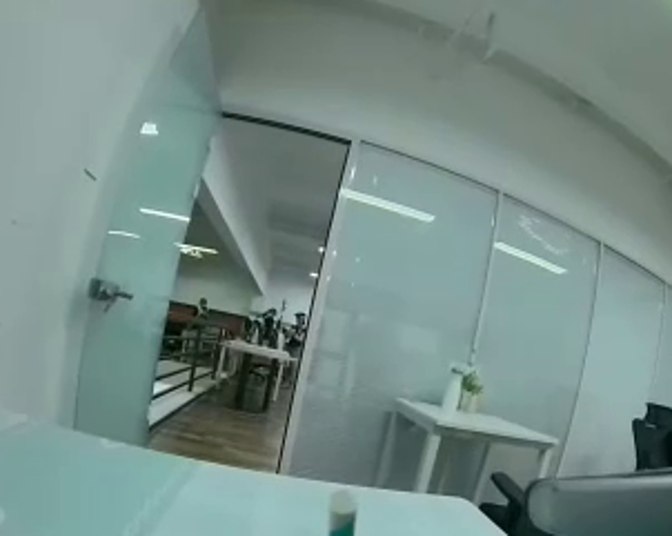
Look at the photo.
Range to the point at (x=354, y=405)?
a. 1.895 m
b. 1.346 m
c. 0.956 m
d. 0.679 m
a. 1.895 m
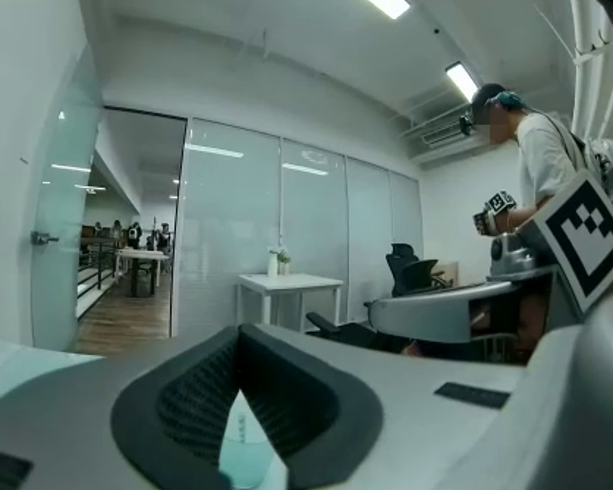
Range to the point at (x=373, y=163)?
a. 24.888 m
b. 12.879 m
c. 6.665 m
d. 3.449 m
d. 3.449 m
